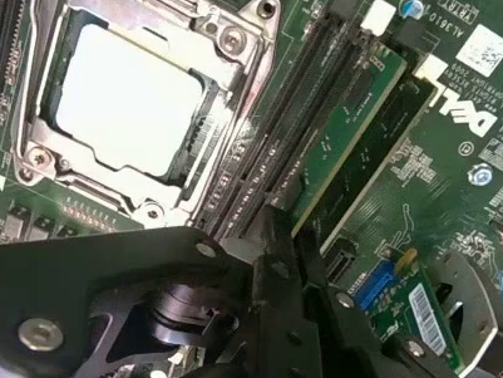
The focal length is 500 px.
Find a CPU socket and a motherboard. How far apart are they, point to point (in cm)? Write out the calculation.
CPU socket: pixel (146, 73), depth ≈ 16.2 cm
Motherboard: pixel (447, 119), depth ≈ 16.8 cm
Offset in the image plane ≈ 10.2 cm
Depth offset = 16.8 - 16.2 = 0.6 cm
Straight-line distance = √(offset in the image plane² + depth offset²) = √(10.2² + 0.6²) = 10.2 cm
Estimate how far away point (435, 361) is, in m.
0.12
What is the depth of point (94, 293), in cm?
8.8
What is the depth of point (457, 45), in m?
0.16
